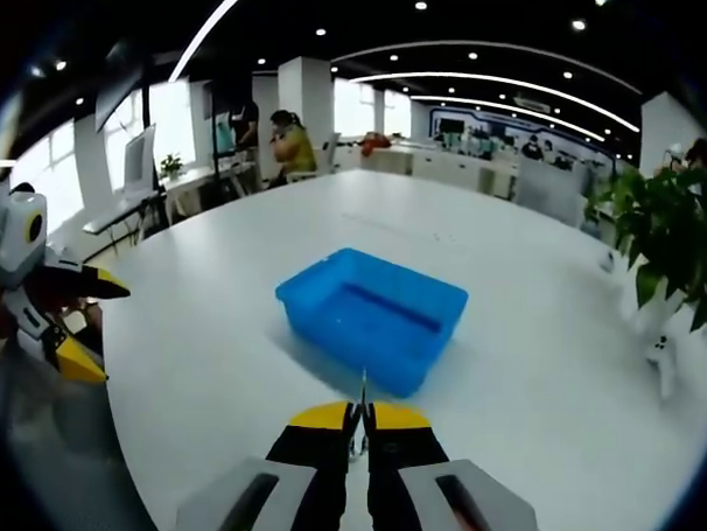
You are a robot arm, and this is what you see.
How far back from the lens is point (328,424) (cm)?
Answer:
7.4 cm.
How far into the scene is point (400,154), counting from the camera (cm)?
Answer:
283.2 cm.
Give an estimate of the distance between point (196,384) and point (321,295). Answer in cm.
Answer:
18.1 cm.
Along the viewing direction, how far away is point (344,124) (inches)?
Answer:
177.3 in.
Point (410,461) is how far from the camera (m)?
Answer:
0.052 m.
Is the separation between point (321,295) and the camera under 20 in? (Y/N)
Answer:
Y.
